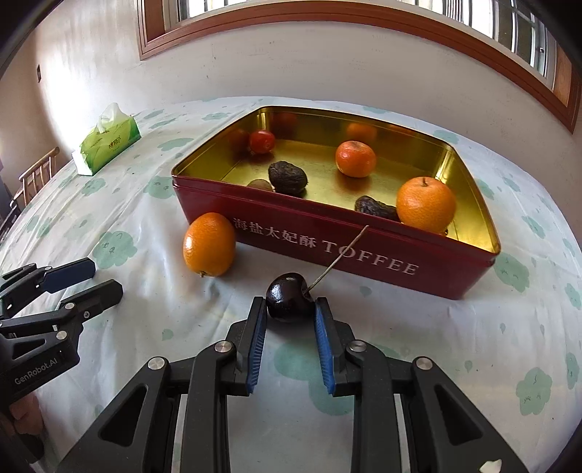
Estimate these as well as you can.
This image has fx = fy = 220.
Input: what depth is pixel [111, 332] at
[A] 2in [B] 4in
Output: [B] 4in
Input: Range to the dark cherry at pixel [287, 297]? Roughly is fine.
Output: 4in
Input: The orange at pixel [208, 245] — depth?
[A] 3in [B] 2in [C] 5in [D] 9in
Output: [C] 5in
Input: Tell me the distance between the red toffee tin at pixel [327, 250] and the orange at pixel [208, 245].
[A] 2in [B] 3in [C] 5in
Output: [B] 3in
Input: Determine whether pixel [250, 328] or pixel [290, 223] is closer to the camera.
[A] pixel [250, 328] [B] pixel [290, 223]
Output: [A] pixel [250, 328]
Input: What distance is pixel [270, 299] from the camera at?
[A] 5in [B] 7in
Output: [A] 5in
